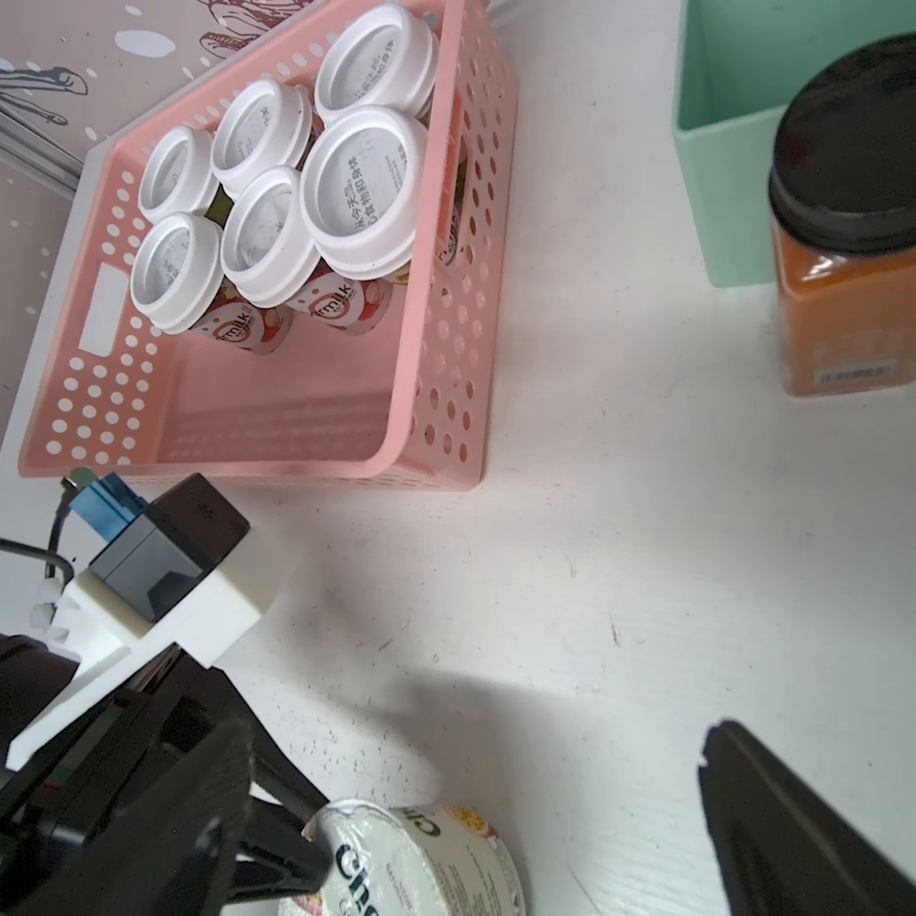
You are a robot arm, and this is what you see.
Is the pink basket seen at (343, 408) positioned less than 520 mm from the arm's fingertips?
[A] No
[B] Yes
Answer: [B] Yes
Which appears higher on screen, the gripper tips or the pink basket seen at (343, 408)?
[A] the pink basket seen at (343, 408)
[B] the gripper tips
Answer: [A] the pink basket seen at (343, 408)
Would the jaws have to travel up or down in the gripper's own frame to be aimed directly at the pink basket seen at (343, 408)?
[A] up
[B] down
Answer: [B] down
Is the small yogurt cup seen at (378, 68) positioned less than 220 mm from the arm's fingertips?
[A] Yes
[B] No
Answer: [B] No
